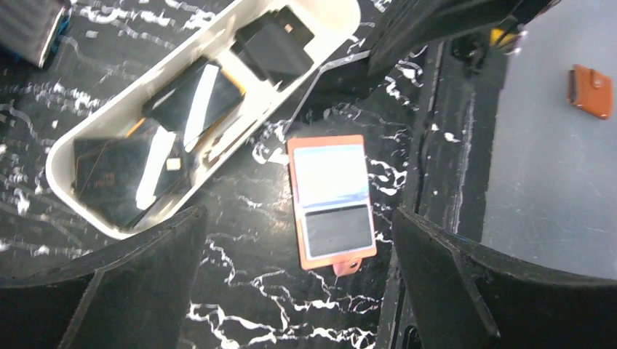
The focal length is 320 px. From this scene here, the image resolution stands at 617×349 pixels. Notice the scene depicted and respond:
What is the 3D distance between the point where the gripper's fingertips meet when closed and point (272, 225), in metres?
0.231

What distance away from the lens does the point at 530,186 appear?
20.58 inches

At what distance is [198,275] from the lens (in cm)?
34.2

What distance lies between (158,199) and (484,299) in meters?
0.260

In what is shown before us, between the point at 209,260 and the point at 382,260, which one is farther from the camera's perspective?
the point at 382,260

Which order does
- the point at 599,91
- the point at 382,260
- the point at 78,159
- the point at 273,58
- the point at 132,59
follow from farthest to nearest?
the point at 599,91
the point at 382,260
the point at 273,58
the point at 132,59
the point at 78,159

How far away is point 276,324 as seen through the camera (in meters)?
0.366

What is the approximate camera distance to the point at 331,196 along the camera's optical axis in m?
0.393

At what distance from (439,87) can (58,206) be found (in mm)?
511

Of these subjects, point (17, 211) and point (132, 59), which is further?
point (132, 59)

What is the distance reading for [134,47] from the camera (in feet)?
1.120

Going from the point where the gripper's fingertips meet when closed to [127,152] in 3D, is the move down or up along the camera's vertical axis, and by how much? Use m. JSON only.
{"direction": "up", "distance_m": 0.039}

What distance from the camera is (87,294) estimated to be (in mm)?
68

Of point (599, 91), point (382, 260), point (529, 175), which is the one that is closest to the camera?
point (382, 260)

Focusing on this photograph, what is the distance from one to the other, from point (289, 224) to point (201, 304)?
13.2 cm

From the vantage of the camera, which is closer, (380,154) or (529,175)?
(380,154)

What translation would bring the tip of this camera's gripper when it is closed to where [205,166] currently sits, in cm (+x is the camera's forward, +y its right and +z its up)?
(14.8, -9.0, 2.8)

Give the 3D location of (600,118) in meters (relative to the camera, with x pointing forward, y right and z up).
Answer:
(0.602, 0.577, 0.115)

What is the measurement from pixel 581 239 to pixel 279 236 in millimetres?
557

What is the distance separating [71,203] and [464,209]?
48.2cm

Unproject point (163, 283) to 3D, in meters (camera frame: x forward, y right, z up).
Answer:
(0.104, -0.047, -0.035)

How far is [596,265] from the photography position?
56.3cm

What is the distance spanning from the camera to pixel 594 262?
560 mm

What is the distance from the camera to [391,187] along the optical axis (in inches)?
17.04

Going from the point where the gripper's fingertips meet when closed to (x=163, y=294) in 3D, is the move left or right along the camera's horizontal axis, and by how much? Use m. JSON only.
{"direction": "left", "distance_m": 0.044}

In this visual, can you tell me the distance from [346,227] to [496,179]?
28.1 centimetres

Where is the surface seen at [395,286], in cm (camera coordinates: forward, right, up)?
(42.6, 12.6, -14.9)
